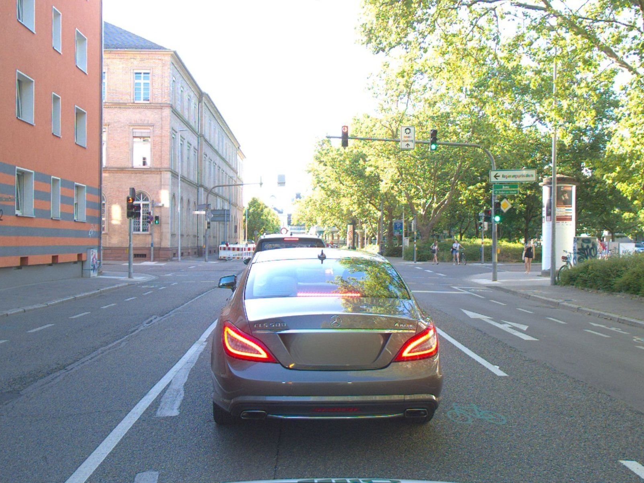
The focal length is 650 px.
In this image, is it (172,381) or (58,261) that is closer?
(172,381)

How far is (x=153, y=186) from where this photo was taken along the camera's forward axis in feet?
144

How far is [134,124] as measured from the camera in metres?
44.0

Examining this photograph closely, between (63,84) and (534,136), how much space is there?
43279 millimetres

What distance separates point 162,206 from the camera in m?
43.8

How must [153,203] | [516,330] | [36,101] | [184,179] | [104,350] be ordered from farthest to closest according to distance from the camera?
[184,179] → [153,203] → [36,101] → [516,330] → [104,350]

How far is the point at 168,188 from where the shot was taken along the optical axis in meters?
44.0

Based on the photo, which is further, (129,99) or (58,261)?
(129,99)

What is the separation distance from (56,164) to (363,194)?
55.8 meters

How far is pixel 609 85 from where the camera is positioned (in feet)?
62.0

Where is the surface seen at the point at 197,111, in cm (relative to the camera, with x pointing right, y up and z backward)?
(-1071, 1065, -5585)

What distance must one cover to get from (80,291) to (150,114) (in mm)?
27059

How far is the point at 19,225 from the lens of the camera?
19158 mm

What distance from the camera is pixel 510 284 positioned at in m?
23.2

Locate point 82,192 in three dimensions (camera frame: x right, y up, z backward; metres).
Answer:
(-9.39, 1.81, -25.34)

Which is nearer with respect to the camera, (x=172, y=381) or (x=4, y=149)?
(x=172, y=381)

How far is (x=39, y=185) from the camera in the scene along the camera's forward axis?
68.1ft

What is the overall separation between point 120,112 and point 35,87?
957 inches

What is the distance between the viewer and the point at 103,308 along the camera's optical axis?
15119 millimetres

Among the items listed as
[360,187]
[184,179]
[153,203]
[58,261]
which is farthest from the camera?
[360,187]

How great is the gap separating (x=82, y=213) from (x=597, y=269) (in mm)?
18694

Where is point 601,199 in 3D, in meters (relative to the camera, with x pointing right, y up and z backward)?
(21.84, 3.11, -51.09)

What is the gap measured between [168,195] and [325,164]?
28298 mm
